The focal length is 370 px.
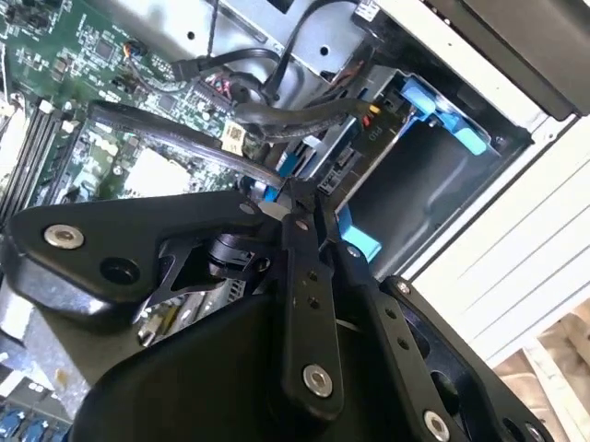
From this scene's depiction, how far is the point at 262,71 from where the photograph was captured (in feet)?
0.96

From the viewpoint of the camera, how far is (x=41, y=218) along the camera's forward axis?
0.07 metres

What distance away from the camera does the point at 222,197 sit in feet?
0.36

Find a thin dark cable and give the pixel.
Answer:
(183, 139)

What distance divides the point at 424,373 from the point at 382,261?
0.482ft

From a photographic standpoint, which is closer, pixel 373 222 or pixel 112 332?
pixel 112 332

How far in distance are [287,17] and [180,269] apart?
6.50 inches

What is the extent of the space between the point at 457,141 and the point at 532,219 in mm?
196

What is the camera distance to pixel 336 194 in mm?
191

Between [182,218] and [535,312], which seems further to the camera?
[535,312]

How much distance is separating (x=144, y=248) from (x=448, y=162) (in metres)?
0.20

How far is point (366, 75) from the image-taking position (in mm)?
205

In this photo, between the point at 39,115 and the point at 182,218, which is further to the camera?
the point at 39,115

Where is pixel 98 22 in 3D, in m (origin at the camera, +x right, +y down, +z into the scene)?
(-0.149, -0.151, 0.275)

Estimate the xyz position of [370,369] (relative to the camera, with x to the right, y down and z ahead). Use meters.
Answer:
(0.017, 0.033, 0.079)

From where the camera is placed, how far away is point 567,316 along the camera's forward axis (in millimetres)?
682

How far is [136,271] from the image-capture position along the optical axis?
2.79 inches

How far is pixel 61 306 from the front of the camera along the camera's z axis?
6.4 centimetres
